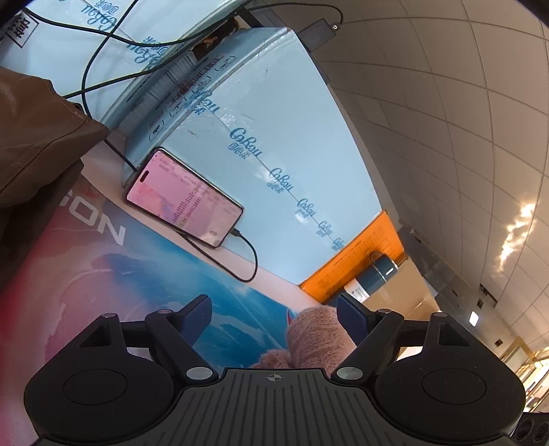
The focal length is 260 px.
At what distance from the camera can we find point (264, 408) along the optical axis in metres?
0.048

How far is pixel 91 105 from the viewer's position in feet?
0.631

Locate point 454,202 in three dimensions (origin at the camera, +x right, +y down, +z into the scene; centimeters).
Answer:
(256.7, -48.6, 300.2)

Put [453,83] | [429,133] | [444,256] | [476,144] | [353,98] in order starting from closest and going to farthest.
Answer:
[453,83] < [476,144] < [429,133] < [353,98] < [444,256]

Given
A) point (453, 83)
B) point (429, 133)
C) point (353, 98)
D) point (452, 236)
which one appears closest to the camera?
point (453, 83)

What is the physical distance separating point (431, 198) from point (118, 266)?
440.0 centimetres

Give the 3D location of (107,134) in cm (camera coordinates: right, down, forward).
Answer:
(-13.8, -8.4, 16.5)

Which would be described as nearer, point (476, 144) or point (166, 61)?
point (166, 61)

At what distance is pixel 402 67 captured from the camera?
6.320ft

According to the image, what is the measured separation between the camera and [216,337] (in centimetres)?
21.6

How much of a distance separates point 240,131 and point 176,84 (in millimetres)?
178

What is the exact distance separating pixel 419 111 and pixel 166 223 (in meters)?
3.005

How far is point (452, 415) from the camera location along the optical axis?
0.037 metres

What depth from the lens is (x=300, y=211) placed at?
1.401 ft

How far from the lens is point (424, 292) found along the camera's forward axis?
0.714 m

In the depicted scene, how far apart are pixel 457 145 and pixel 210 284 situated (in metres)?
2.936

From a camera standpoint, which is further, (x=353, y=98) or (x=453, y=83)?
(x=353, y=98)

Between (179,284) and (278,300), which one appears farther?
(278,300)

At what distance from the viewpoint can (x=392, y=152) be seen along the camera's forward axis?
3751 millimetres

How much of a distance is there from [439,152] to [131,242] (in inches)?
131.72

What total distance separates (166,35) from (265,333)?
1.173 ft

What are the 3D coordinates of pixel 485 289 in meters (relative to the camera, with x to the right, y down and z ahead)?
(3.978, 1.002, 3.567)

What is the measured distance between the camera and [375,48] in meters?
2.004
